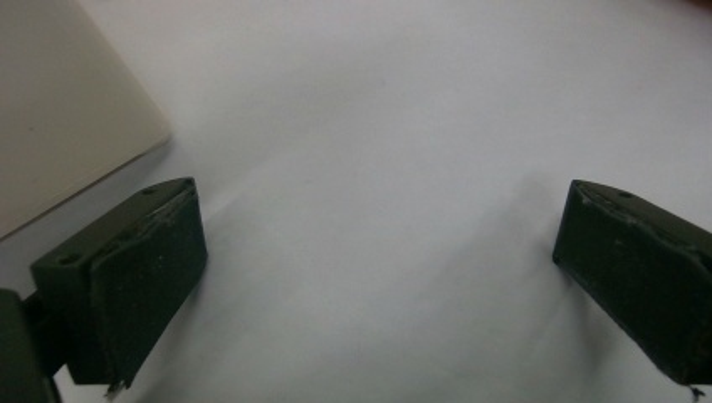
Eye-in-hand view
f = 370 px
Operator: Does the camera see the surface at x=120, y=185 from a shorter distance than the surface at x=581, y=188? Write 1 for yes and 0 for no.
Robot: 0
Operator: I need the actual distance from the surface at x=486, y=193 to the box at x=59, y=126, not the on-screen one. No need to be exact. Reply in plain English.
Robot: Between the surface at x=486, y=193 and the box at x=59, y=126, the distance is 130 mm.
Operator: Under 80 mm from the camera, the box at x=59, y=126? Write 1 for yes and 0 for no.
Robot: 0
Operator: Does the camera see the surface at x=140, y=284 at a greater distance than the surface at x=486, y=193? Write 1 for yes and 0 for no.
Robot: 0
Operator: Give me the range from the camera to the surface at x=449, y=276. No need to be exact. Reply in plain English.
Robot: The z-distance from the camera to the surface at x=449, y=276 is 97 mm.
Operator: Estimate depth: the surface at x=588, y=151. No need to be exact. Reply in plain English.
Robot: Seen from the camera, the surface at x=588, y=151 lies at a depth of 114 mm.
Operator: Is the surface at x=172, y=229 out past 40 mm from the camera? Write 1 for yes and 0 for no.
Robot: 1
